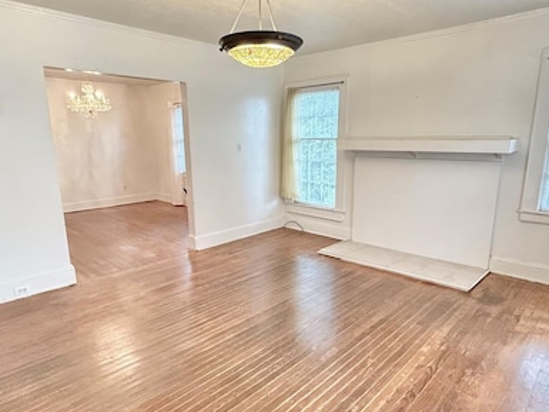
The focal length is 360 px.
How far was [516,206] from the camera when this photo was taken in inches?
148

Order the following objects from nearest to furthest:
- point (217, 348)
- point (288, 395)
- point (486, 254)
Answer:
point (288, 395), point (217, 348), point (486, 254)

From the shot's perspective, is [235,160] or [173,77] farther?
[235,160]

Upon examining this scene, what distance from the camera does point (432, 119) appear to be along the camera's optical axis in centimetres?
427

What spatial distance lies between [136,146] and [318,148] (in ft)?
16.4

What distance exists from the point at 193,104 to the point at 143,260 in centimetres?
206

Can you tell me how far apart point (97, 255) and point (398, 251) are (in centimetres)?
392

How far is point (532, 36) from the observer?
3.51 meters

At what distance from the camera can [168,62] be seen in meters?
4.35

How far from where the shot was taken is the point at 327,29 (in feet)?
13.3

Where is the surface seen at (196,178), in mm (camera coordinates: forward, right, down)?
(4824, -1036, -350)

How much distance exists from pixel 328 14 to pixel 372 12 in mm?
417

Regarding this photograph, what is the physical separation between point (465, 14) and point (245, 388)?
3.87 metres

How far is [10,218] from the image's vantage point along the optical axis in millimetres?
3407

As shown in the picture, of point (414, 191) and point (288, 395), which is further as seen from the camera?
point (414, 191)

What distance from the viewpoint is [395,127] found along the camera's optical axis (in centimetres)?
460

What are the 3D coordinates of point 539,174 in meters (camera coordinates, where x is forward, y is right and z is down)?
(3.58, 2.65, -0.31)

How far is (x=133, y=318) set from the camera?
3060 millimetres

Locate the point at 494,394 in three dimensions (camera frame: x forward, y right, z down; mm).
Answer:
(2091, 1305, 1121)

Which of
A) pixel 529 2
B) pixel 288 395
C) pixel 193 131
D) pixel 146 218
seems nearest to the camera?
pixel 288 395

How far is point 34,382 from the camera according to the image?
2.27 m

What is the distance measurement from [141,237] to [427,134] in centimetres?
431

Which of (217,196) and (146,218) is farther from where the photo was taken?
(146,218)
